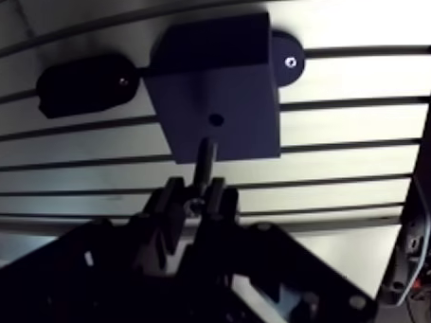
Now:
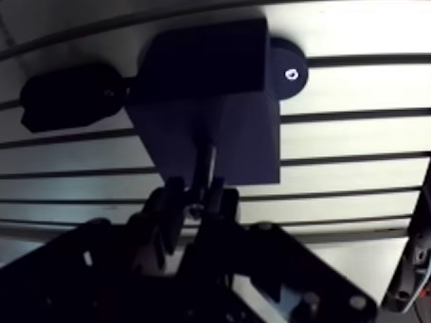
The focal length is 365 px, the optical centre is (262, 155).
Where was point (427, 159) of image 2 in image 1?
[417, 146]
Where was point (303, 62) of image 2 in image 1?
[301, 52]
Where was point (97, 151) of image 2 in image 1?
[106, 139]
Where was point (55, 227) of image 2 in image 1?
[57, 220]
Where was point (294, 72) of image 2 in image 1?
[292, 60]
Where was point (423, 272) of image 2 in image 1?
[416, 260]
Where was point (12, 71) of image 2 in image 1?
[30, 61]
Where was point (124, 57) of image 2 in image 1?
[138, 49]
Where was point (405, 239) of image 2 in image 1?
[398, 227]
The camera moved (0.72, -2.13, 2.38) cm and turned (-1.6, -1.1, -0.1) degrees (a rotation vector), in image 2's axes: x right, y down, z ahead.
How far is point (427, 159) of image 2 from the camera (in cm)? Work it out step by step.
Match in image 1: (417, 146)
Lens distortion: too large to triangulate
Estimated depth ≈ 30.4 cm
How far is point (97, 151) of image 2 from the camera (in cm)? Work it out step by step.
Match in image 1: (106, 139)
Lens distortion: too large to triangulate
Estimated depth ≈ 31.5 cm
